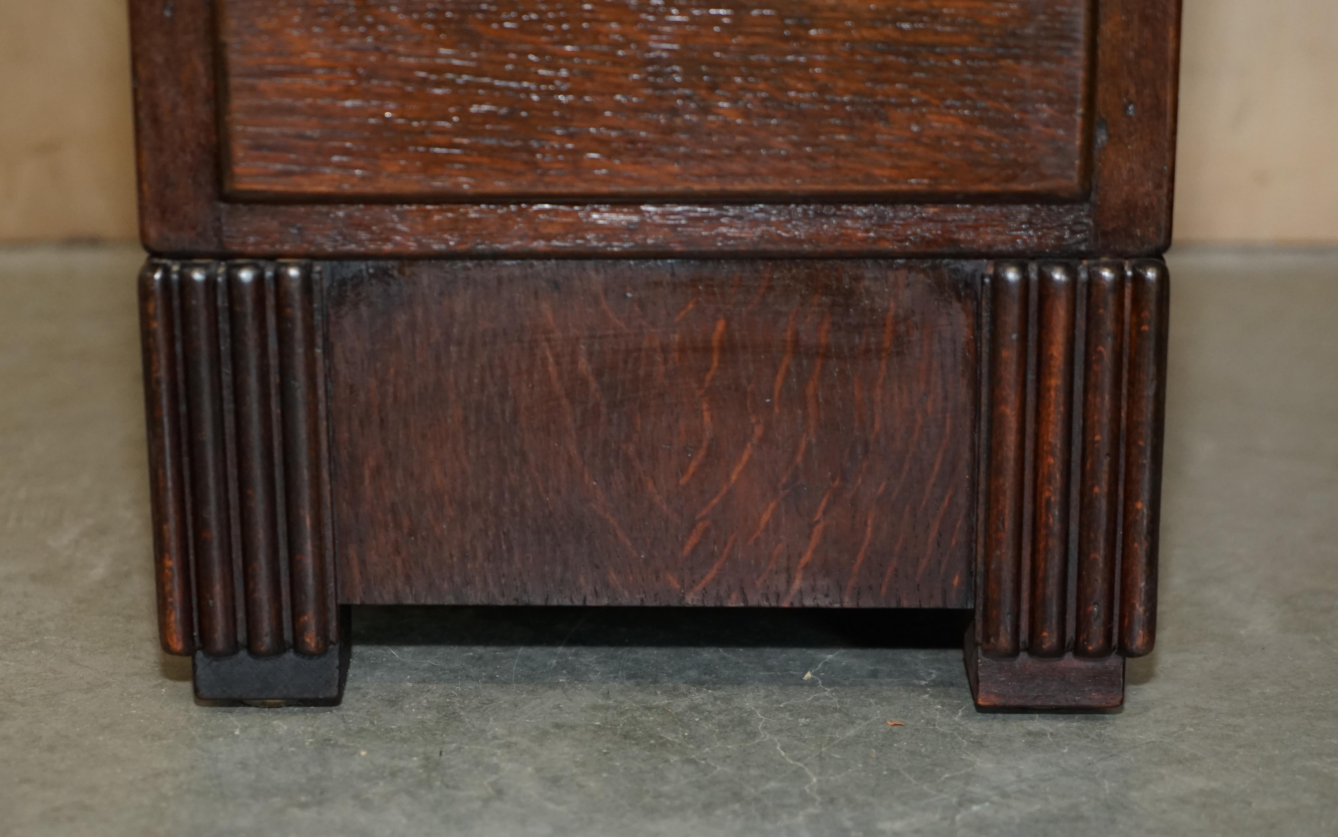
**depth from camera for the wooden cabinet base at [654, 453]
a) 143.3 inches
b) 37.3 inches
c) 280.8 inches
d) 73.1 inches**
b

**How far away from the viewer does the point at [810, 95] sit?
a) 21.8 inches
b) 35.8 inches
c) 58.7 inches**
b

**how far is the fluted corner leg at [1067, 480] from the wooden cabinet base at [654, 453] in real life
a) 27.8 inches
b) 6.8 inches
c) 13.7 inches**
b

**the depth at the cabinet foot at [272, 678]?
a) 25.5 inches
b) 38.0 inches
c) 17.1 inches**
b

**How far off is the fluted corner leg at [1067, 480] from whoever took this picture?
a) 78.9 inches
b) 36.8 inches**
b

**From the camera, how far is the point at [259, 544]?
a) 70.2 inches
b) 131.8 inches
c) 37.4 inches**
c

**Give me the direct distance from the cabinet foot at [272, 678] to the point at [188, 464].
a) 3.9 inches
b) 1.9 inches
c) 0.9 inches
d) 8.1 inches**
a

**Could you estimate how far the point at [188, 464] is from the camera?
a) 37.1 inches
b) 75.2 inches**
a

